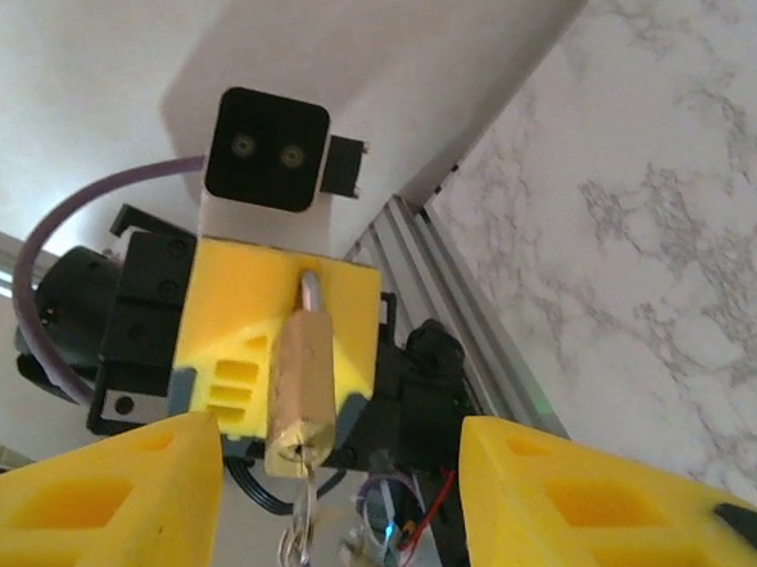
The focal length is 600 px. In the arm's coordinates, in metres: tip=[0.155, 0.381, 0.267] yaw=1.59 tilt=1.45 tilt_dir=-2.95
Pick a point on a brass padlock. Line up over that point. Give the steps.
Brass padlock: pixel (300, 437)
Where the gripper would land: below the image
Offset right in the image ≈ -0.015 m
Offset up in the image ≈ 0.010 m
Image right, in the arm's axes = (cos(yaw), sin(yaw)) = (cos(1.59), sin(1.59)) = (-0.019, 1.000)
Image up, in the arm's axes = (-sin(yaw), cos(yaw)) = (-1.000, -0.019)
Move = offset right × image right + offset up × image up = -0.015 × (-0.019, 1.000) + 0.010 × (-1.000, -0.019) = (-0.010, -0.015) m
Goal = tip + move = (0.155, 0.381) + (-0.010, -0.015) = (0.145, 0.366) m
Distance to move = √((-0.010)² + (-0.015)²) = 0.018 m
Lined up already (within 0.02 m)? 0.018 < 0.02, so yes
